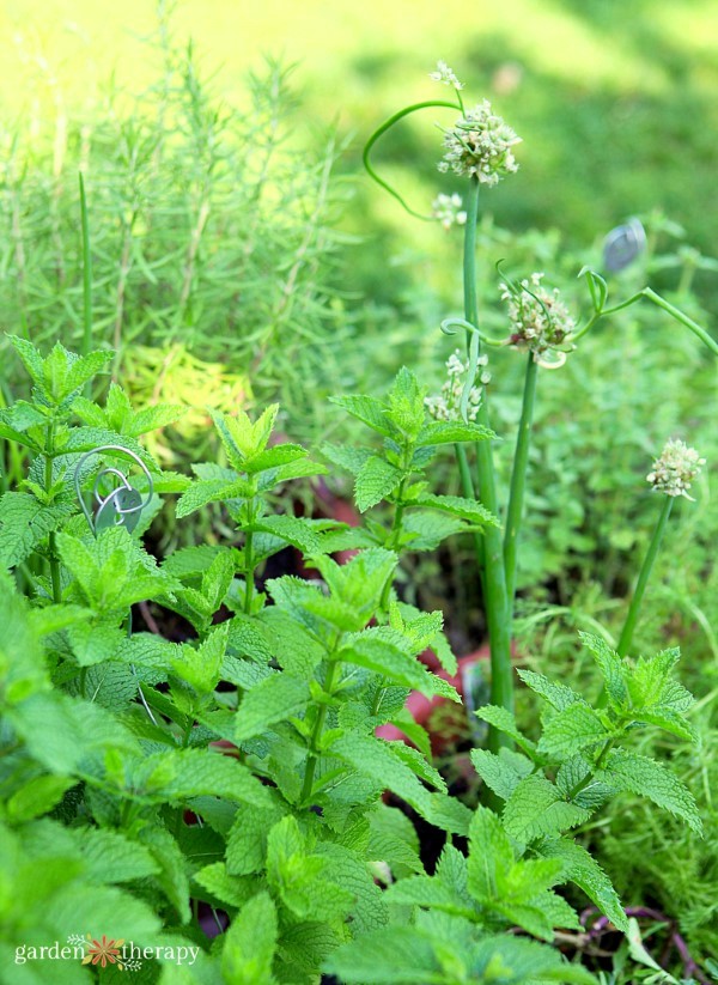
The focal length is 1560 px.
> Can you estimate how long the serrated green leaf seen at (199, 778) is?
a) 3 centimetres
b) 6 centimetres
b) 6 centimetres
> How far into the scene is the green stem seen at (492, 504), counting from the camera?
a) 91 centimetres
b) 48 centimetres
a) 91 centimetres
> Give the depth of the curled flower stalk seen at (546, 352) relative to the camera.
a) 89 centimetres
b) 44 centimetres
a) 89 centimetres
